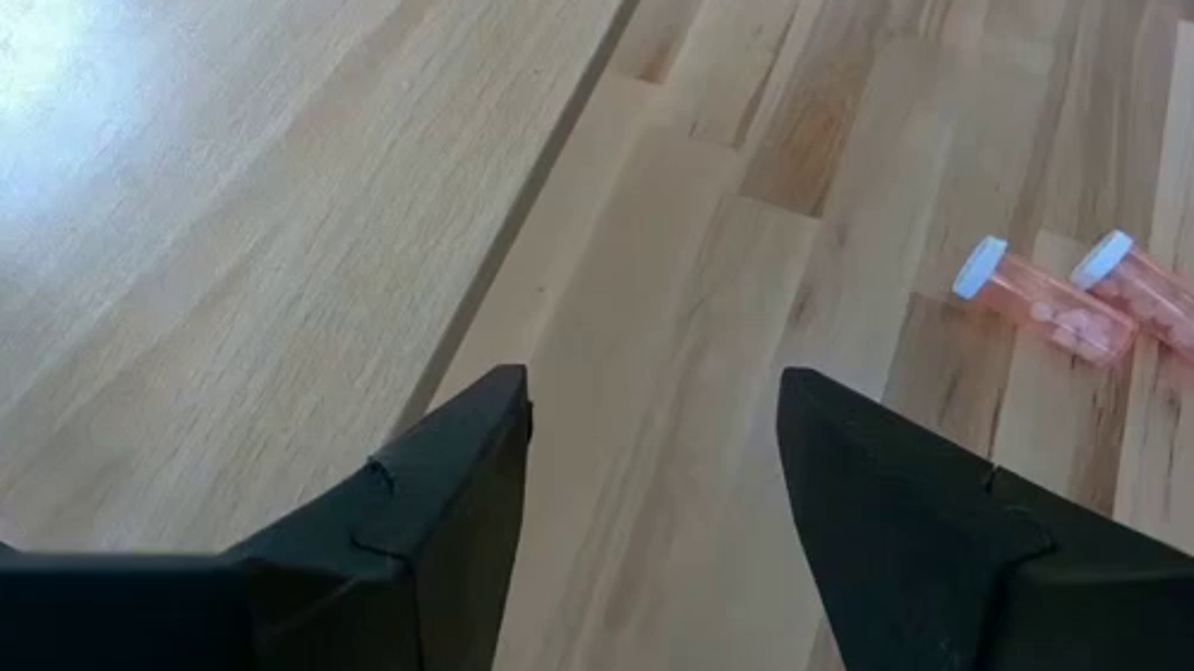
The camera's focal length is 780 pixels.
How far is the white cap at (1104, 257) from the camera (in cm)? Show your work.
Physical size ≈ 2.6 cm
Endpoints: (1077, 285), (1127, 234)
Size in the image = √((1127 - 1077)² + (285 - 234)²) = 71 px
Depth = focal length × physical size / size in the image = 780 × 2.6 / 71 = 28.6 cm
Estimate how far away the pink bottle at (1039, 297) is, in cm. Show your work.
Physical size ≈ 7.2 cm
Endpoints: (968, 261), (1130, 344)
Size in the image = √((1130 - 968)² + (344 - 261)²) = 182 px
Depth = focal length × physical size / size in the image = 780 × 7.2 / 182 = 30.9 cm
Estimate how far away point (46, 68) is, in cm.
20.3
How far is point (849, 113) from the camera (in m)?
0.361
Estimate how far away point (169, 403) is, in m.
0.161
